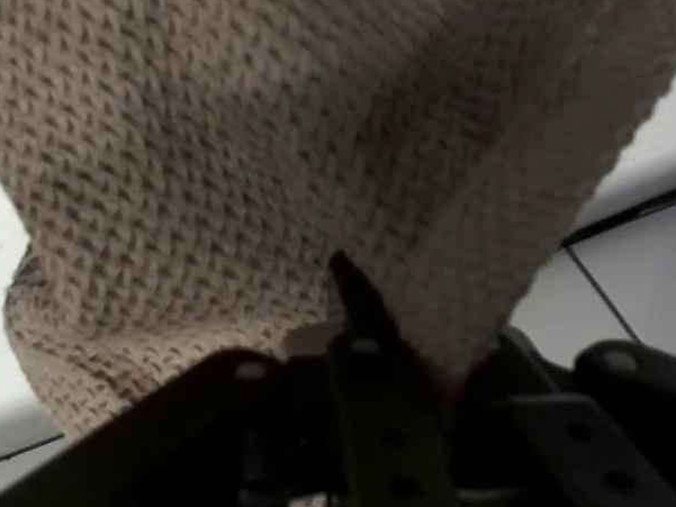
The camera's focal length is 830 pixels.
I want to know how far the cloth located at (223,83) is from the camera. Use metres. Maybe 0.159 m.
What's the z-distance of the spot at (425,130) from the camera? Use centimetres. Roughly 15.9 cm.
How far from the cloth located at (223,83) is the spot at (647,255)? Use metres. They're about 0.613 m apart.
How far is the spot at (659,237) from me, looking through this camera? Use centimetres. The camera is 71.4 cm from the spot at (659,237).
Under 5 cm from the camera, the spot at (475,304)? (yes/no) no
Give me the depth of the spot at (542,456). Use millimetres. 100 mm or so.
